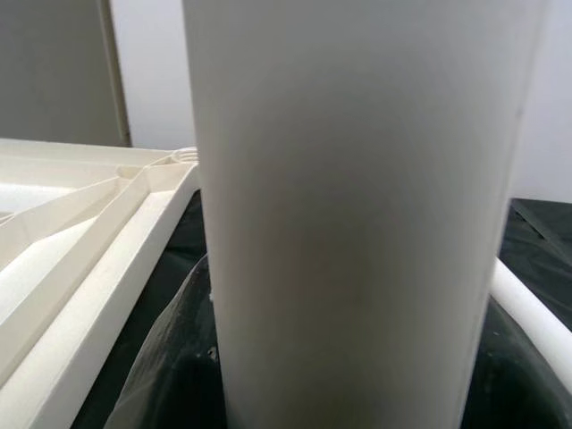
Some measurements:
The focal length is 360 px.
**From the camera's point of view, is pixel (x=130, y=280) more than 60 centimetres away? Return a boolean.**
false

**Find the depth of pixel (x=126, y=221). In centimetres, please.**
36.6 centimetres

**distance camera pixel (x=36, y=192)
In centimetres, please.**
39.8 centimetres

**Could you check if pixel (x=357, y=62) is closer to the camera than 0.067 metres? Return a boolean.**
true

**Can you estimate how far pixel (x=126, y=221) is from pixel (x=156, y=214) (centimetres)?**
3.1 centimetres

